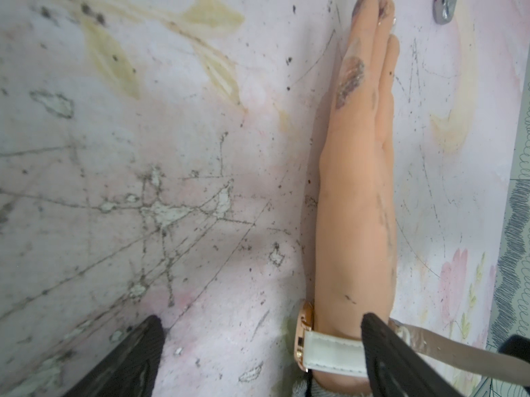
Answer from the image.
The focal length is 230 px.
Give the horizontal offset in the image from the fingertips to the metal buckle at (305, 315). (Unit: centimeters) Positive means right.
2.7
How far does the hand have to reach forward to get level with the metal buckle at (305, 315)? (Unit: centimeters)
3.1
